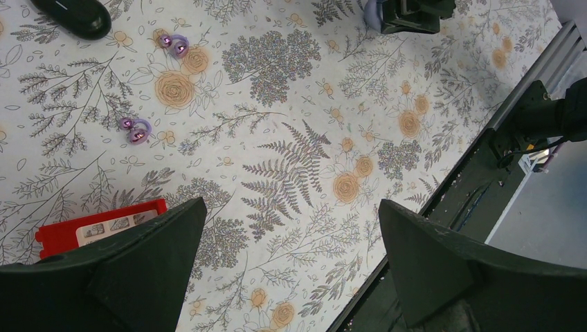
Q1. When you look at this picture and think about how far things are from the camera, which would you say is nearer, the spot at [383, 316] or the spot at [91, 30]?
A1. The spot at [91, 30].

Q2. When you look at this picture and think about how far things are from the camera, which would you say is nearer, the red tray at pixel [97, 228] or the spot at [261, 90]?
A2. The red tray at pixel [97, 228].

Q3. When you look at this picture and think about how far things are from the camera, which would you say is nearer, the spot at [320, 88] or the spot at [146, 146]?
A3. The spot at [146, 146].

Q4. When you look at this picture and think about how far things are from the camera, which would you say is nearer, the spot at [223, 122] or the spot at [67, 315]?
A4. The spot at [67, 315].

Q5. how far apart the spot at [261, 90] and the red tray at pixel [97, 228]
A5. Approx. 22.4 centimeters.

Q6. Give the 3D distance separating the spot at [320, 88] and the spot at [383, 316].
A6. Approx. 32.0 centimeters.

